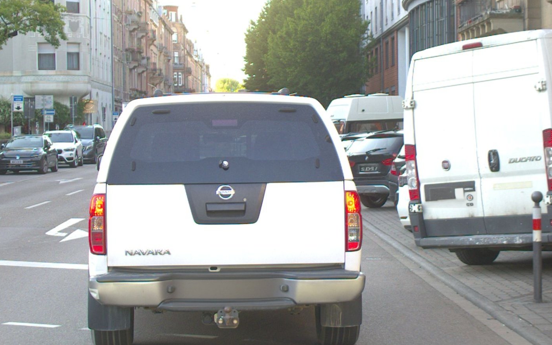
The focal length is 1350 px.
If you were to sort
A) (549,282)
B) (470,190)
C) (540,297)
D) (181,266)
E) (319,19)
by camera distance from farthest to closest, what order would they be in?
(319,19), (470,190), (549,282), (540,297), (181,266)

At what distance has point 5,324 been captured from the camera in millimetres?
10733

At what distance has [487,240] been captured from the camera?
13.8 m

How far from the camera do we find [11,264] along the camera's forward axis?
618 inches

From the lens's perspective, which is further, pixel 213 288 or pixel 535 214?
pixel 535 214

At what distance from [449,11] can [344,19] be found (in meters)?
22.2

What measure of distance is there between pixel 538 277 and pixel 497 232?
2.07 ft

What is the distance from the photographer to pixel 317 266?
8170 millimetres

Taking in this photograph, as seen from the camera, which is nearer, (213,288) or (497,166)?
(213,288)

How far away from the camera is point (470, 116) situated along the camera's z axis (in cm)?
1396

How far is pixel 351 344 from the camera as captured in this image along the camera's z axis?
29.6 feet

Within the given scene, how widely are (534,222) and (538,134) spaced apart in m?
0.88

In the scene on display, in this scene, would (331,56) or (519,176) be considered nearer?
(519,176)

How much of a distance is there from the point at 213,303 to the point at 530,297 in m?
4.85

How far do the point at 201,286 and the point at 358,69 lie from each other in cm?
7232

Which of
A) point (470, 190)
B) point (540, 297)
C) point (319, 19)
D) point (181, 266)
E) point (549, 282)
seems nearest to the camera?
point (181, 266)

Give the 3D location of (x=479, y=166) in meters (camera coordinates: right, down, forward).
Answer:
(2.09, -0.06, 13.92)

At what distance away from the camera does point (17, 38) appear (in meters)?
70.8

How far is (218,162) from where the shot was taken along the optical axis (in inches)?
380

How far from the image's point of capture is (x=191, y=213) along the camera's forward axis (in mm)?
8086

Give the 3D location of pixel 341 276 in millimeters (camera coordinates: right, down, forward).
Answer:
(397, 628, 8223)

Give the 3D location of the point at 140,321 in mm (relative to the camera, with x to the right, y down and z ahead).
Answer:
(-948, 1031, 9389)

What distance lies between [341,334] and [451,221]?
223 inches
